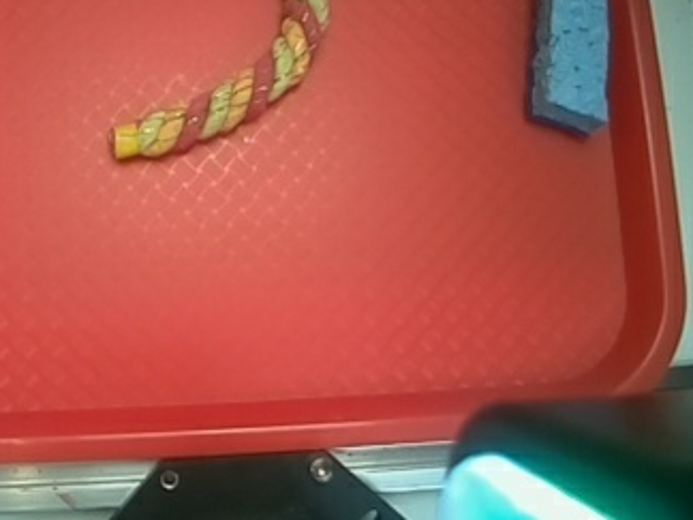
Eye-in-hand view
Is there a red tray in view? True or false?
True

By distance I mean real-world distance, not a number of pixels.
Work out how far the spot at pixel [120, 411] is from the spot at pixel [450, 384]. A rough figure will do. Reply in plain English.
Straight line: 14 cm.

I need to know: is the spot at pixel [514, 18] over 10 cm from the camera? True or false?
True

